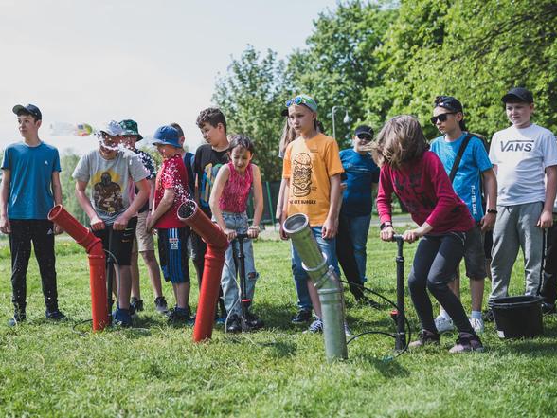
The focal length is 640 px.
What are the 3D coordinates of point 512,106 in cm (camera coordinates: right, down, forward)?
(219, -96, 595)

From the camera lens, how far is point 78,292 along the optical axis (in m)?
9.12

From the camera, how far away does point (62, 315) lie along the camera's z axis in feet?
22.4

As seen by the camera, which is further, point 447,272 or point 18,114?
point 18,114

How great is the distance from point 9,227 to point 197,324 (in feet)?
9.00

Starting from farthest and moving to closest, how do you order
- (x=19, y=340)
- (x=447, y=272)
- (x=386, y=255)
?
(x=386, y=255)
(x=19, y=340)
(x=447, y=272)

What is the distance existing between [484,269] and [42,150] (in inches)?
188

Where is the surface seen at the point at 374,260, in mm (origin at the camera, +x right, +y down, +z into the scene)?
(1846, 982, 12174)

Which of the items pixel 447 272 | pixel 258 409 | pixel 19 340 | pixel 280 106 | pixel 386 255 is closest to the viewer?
pixel 258 409

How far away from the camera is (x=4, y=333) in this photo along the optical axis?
601 cm

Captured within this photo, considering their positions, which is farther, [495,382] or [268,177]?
[268,177]

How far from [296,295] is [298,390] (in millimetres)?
4321

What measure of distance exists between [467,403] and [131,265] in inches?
178

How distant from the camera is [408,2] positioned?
21077mm

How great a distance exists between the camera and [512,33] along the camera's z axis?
16.0 meters

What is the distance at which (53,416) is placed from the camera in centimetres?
363

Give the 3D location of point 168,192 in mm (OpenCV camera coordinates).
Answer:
(-1093, -160, 6297)

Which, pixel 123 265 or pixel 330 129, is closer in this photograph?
pixel 123 265

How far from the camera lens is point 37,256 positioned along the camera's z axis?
691 centimetres

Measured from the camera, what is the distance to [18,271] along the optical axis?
681 cm

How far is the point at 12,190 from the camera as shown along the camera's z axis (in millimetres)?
6834

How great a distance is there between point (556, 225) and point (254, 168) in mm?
3215

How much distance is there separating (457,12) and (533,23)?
2.12 metres
